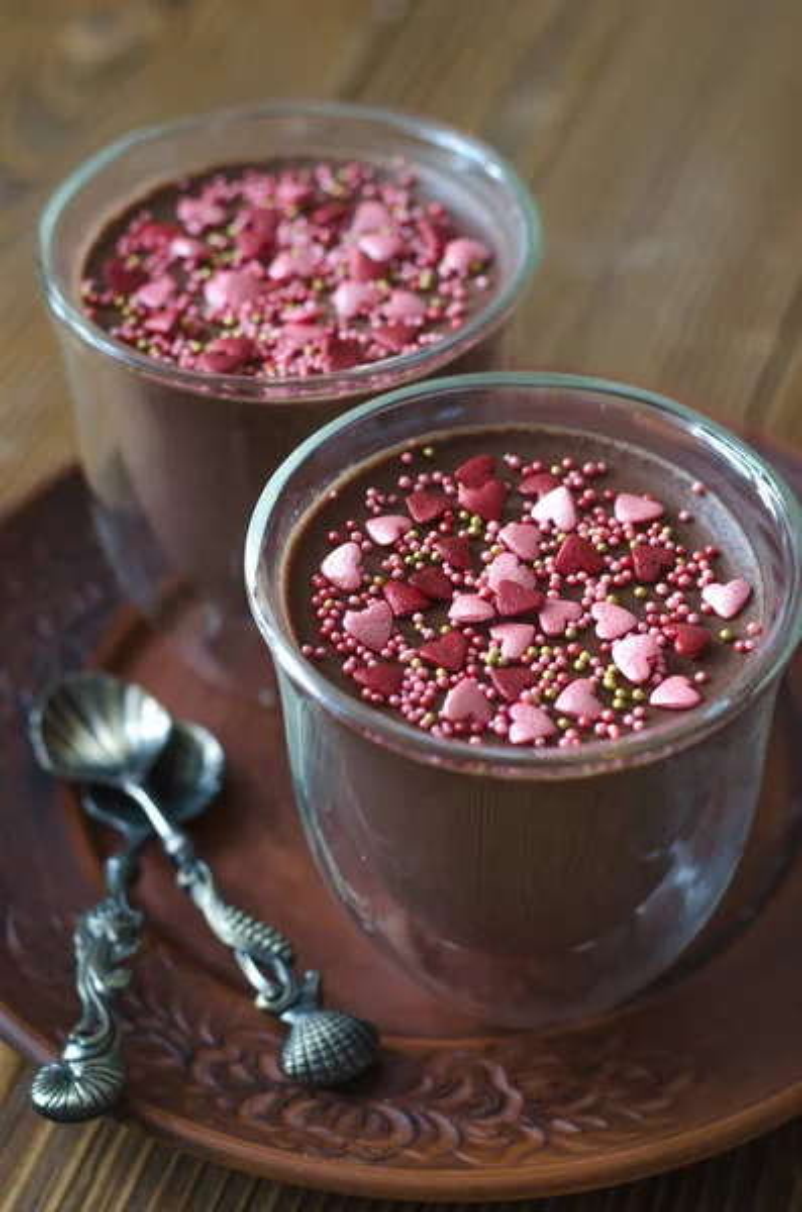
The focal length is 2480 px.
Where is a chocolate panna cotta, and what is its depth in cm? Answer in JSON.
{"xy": [524, 588], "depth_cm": 37.0}
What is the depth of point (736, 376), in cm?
49.7
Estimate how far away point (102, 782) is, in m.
0.417
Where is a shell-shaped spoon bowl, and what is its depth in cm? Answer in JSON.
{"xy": [99, 730], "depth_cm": 42.3}
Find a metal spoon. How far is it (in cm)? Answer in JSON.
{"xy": [124, 762], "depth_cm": 41.9}
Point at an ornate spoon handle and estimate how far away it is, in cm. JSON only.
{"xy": [273, 954], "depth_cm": 38.6}
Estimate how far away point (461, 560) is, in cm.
37.5
